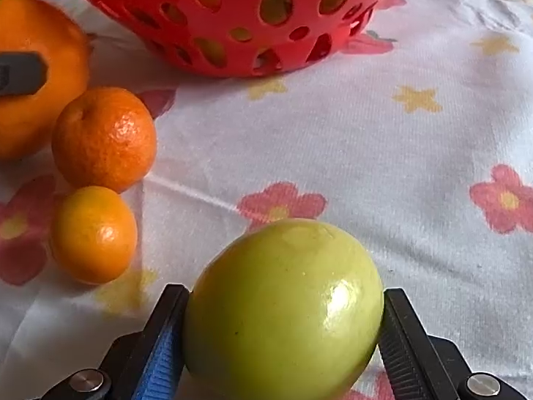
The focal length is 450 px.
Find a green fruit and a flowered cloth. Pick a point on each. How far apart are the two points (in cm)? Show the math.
Green fruit: pixel (285, 320), depth ≈ 9.3 cm
Flowered cloth: pixel (515, 102), depth ≈ 20.9 cm
Difference across the image ≈ 13.8 cm
Depth difference = 20.9 - 9.3 = 11.6 cm
Total distance = sqrt(difference across the image^2 + depth difference^2) = sqrt(13.8^2 + 11.6^2) = 18.0 cm
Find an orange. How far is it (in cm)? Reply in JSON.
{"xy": [22, 123], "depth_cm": 18.2}
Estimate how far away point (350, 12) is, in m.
0.212
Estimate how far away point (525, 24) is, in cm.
27.4
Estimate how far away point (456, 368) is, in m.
0.079
